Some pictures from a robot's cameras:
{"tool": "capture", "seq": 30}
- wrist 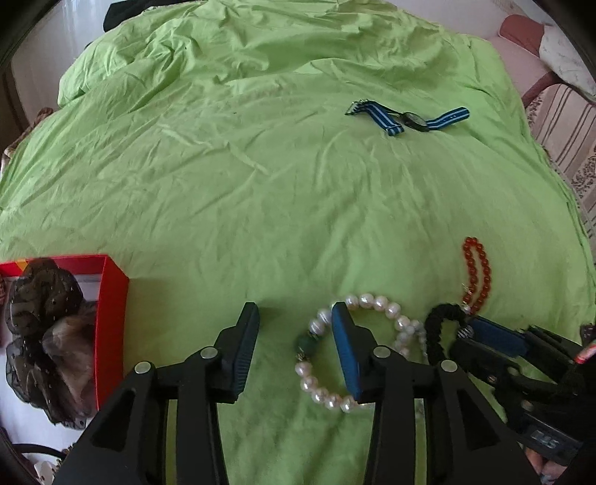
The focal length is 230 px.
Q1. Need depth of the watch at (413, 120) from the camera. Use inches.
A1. 10.3 inches

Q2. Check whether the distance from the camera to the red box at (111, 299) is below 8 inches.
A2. Yes

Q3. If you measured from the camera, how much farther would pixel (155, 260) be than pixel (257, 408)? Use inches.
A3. 1.4 inches

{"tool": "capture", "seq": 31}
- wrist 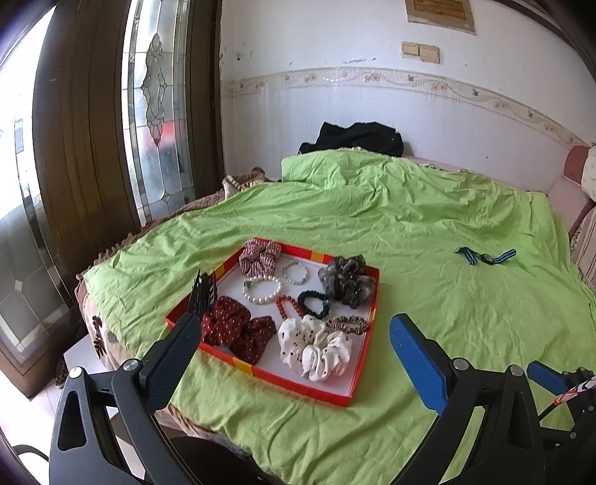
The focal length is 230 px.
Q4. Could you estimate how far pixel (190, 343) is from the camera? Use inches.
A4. 3.5 inches

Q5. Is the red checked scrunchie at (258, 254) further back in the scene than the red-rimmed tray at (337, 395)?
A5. Yes

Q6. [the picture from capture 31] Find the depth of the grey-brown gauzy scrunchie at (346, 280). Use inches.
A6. 13.7 inches

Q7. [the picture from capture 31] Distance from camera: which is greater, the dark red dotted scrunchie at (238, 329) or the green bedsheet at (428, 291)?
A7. The green bedsheet

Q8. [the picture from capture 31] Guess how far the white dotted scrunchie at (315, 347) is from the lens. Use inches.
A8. 10.0 inches

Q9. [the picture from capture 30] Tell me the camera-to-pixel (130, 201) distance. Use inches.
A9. 6.1 inches

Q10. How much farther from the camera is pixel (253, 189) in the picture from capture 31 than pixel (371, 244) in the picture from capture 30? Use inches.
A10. 23.2 inches

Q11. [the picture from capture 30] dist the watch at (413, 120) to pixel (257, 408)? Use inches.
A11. 14.5 inches

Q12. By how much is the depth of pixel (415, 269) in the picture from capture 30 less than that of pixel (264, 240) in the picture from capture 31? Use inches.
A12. 13.0 inches

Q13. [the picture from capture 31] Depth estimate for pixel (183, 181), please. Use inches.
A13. 41.1 inches

